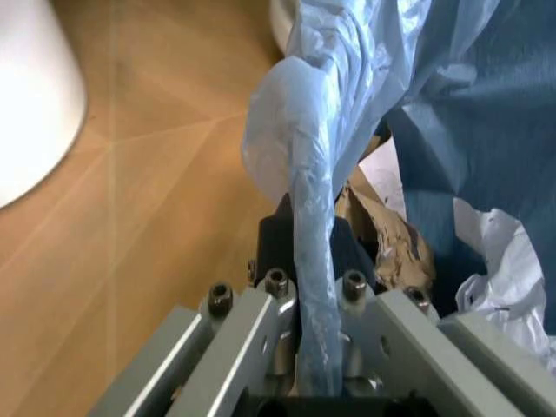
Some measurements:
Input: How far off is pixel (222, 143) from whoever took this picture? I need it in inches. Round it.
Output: Approximately 21 in
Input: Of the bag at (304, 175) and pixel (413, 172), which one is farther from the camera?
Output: Pixel (413, 172)
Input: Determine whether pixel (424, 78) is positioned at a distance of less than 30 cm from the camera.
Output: Yes
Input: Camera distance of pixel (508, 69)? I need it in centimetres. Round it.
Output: Approximately 15 cm
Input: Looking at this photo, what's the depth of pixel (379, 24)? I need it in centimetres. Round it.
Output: Approximately 13 cm
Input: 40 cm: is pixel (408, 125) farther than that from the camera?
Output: No
